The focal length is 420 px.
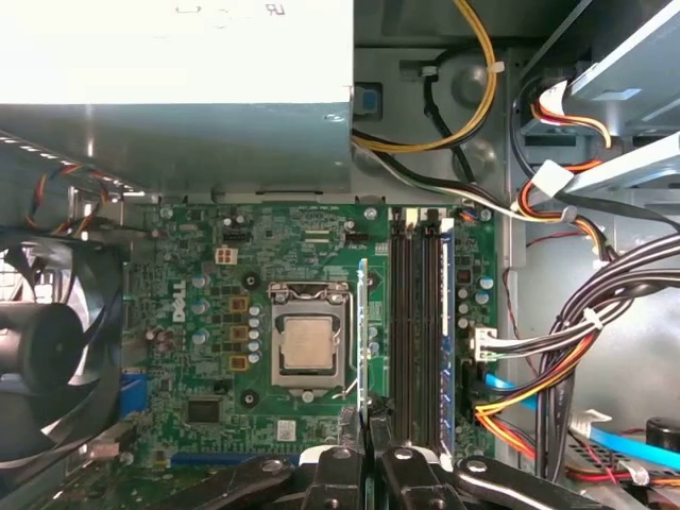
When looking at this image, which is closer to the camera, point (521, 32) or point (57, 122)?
point (57, 122)

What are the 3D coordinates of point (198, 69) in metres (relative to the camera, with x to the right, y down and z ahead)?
(-0.044, -0.060, 0.131)

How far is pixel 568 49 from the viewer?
0.700ft

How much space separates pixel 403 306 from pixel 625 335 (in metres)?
0.16

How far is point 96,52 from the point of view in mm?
132

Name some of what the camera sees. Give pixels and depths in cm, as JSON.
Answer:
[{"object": "black slot rails", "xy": [409, 318], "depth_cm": 26.3}, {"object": "CPU socket", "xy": [306, 344], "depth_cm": 26.3}, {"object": "black fan", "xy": [43, 351], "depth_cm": 16.4}, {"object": "motherboard", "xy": [203, 275], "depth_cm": 27.1}, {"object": "grey power supply", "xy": [174, 96], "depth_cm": 13.1}]

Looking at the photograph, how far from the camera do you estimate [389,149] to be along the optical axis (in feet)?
0.81

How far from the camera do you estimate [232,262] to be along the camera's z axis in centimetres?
26.8

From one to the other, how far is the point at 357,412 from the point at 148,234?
0.19 meters

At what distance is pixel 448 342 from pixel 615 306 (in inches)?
3.35

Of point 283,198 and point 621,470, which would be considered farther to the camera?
point 283,198

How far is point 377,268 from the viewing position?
0.27 metres

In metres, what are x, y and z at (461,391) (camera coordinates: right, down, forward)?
(0.077, 0.082, 0.262)

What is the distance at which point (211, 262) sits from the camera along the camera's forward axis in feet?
0.88

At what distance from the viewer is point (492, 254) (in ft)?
0.88

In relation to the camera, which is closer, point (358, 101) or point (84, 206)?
point (84, 206)

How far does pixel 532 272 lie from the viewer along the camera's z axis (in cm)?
28.2

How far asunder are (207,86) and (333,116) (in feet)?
0.13
